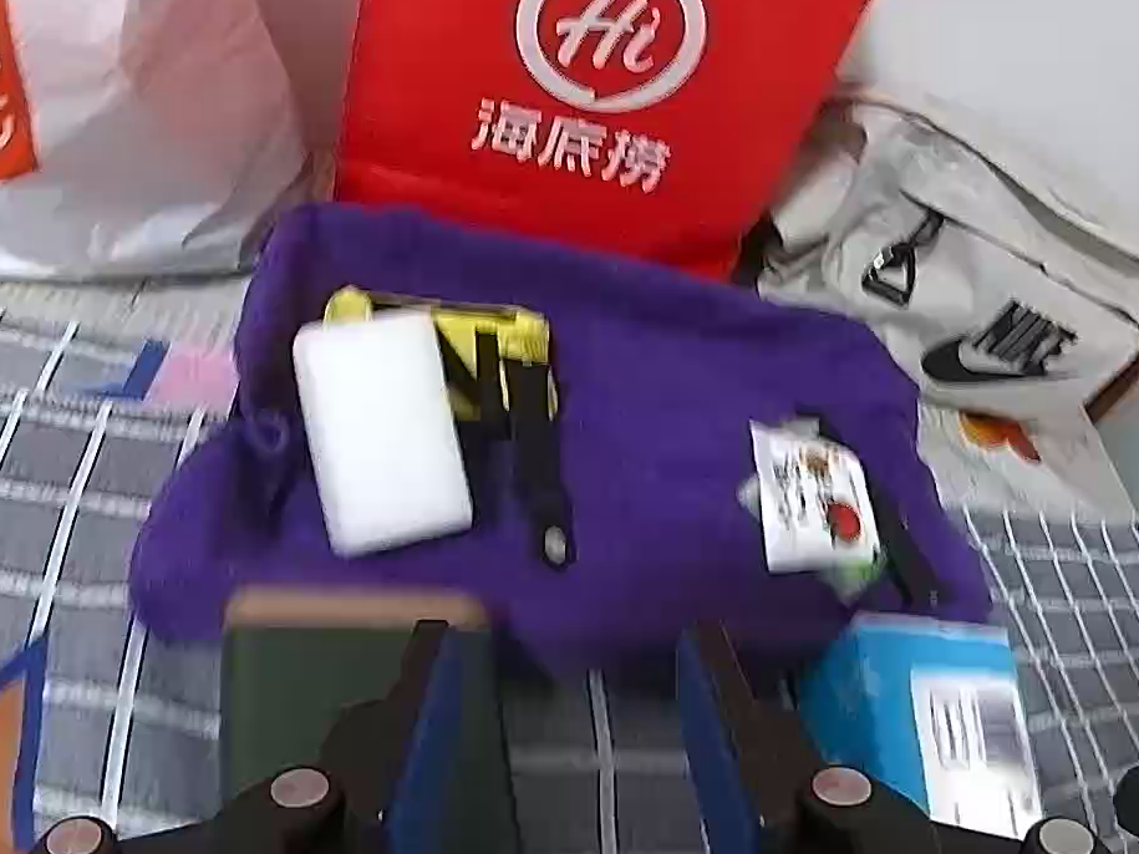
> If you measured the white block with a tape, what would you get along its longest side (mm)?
79
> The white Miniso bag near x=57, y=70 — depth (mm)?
207
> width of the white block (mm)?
51
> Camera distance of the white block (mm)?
255
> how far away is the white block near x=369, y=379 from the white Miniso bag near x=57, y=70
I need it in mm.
170
